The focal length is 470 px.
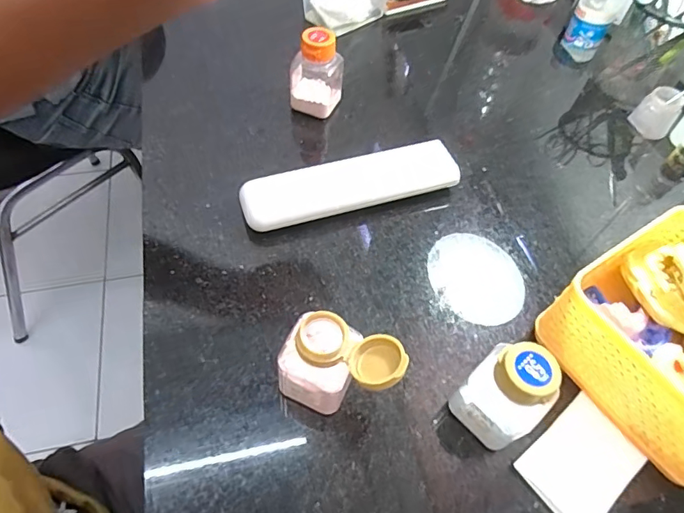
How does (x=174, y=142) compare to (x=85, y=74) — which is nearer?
(x=174, y=142)

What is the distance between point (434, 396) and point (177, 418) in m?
0.16

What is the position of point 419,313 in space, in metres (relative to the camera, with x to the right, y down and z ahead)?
(0.056, 0.041, 0.341)

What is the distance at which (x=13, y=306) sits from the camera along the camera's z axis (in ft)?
3.45

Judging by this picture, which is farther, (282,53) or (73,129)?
(73,129)

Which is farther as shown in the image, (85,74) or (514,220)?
(85,74)

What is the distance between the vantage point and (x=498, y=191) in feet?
1.36

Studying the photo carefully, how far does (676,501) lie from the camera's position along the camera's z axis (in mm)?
282

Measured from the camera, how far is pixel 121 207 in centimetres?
112.4

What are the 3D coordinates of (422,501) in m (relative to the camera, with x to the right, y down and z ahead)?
(0.046, 0.140, 0.271)

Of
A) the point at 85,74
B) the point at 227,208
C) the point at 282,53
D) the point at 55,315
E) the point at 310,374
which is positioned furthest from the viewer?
the point at 55,315

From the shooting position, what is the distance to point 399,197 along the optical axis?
38.8 cm

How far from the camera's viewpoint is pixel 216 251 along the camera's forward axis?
35.6 cm

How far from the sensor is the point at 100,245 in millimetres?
1160

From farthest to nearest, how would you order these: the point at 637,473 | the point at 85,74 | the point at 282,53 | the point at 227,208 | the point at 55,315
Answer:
the point at 55,315, the point at 85,74, the point at 282,53, the point at 227,208, the point at 637,473

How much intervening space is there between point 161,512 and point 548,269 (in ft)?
1.02

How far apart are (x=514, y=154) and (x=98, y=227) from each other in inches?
40.68

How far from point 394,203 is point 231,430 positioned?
0.22m

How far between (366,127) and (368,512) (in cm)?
32.4

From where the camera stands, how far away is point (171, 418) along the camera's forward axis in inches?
11.16

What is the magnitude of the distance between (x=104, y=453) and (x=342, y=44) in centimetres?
52.5

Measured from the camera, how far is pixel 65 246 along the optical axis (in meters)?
1.14

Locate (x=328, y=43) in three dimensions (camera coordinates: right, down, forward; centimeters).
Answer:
(-1.2, -18.5, 40.4)
